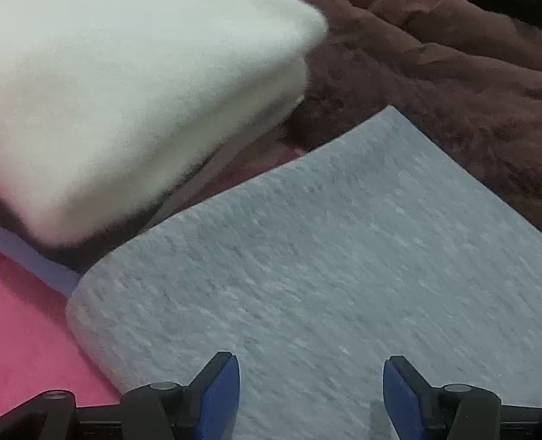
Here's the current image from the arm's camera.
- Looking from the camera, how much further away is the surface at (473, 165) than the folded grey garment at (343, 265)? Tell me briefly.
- 11 cm behind.
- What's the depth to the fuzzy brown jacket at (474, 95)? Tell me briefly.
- Roughly 33 cm from the viewpoint.
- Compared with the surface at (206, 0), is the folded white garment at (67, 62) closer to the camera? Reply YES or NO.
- YES
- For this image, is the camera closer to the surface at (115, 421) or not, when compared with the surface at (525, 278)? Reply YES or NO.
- YES
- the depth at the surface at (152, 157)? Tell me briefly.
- Roughly 20 cm.
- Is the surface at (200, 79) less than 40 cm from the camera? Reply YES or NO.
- YES
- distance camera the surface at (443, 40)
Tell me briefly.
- The camera is 34 cm from the surface at (443, 40).
